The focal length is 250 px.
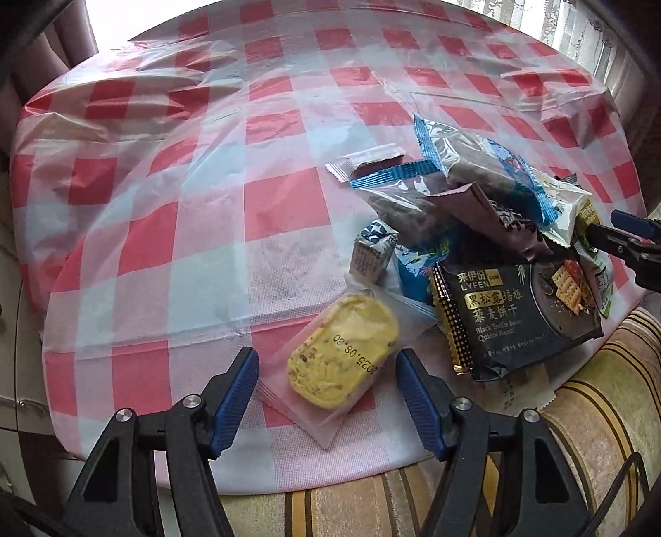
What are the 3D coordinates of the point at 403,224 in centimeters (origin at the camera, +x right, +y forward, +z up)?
(4.3, 13.3, 3.4)

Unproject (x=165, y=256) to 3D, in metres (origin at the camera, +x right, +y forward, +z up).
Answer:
(-0.114, 0.155, 0.021)

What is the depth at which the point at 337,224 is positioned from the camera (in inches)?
6.22

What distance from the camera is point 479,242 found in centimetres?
11.2

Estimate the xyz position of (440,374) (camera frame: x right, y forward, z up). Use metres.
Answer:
(0.060, 0.119, -0.046)

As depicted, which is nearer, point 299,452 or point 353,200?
point 299,452

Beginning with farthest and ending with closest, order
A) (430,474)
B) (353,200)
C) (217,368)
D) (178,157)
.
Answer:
(178,157) → (353,200) → (217,368) → (430,474)

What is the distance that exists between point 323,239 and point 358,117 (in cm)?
15.1

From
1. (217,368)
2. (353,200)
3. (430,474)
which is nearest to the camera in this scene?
(430,474)

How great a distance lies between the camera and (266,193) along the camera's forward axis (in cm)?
17.1

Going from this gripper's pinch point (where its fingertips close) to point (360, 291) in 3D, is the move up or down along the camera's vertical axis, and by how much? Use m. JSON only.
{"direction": "up", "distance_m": 0.032}

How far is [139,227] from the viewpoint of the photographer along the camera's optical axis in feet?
0.547

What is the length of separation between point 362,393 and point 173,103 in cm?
37.0

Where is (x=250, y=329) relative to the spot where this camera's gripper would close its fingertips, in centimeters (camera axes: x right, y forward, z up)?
(-4.0, 0.3, 1.1)

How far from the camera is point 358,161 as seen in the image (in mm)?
166

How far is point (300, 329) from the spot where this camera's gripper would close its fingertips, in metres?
0.018

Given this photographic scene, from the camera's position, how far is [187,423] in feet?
0.209

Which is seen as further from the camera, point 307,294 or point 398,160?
point 398,160

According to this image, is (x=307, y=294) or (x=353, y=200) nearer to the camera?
(x=307, y=294)

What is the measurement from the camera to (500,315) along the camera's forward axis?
0.311 feet

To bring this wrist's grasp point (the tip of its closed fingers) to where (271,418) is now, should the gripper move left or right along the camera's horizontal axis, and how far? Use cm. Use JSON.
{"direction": "left", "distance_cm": 2.7}

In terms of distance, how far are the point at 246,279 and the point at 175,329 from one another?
0.179 ft

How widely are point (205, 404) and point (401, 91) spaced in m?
0.352

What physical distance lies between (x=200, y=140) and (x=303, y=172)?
0.442 feet

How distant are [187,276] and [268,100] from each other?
9.09 inches

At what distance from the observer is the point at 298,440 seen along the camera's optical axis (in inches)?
4.28

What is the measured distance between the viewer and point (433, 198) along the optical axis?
11.9cm
